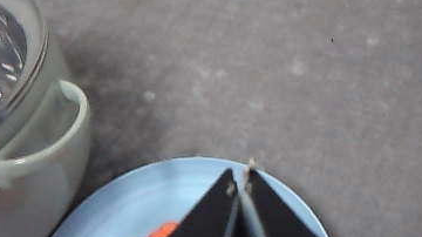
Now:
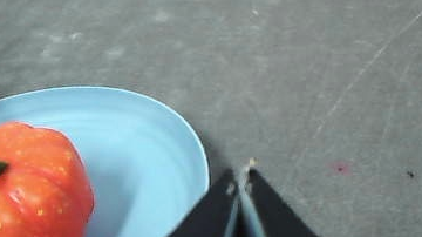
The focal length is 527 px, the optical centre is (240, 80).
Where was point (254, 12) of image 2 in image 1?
[386, 84]
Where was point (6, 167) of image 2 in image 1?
out of view
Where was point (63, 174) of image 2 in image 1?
out of view
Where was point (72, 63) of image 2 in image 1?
[218, 109]
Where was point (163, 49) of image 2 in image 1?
[299, 112]
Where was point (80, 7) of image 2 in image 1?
[224, 36]
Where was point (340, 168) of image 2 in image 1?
out of view
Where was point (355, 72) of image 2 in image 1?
out of view
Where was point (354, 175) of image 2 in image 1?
out of view
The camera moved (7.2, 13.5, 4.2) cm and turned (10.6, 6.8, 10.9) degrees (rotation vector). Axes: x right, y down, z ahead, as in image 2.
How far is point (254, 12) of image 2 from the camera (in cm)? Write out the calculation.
Match in image 1: (386, 84)
Lens distortion: small
Corrected for the turn = (386, 84) rotated by (-10.6, -6.8, -10.9) degrees = (330, 159)
Disparity in y = 159 - 12 = 147 px
Pixels from centre = 159 - 80 = 79 px
Depth = (focal length * move down - pixels from centre * move ahead) / disparity = (527 * 13.5 - 79 * 4.2) / 147 = (7114.5 - 331.8) / 147 = 6782.7 / 147 = 46.1 cm
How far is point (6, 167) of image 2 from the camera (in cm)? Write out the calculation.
Match in image 1: out of view, so can't triangulate
Depth by eye ~ 23.9 cm
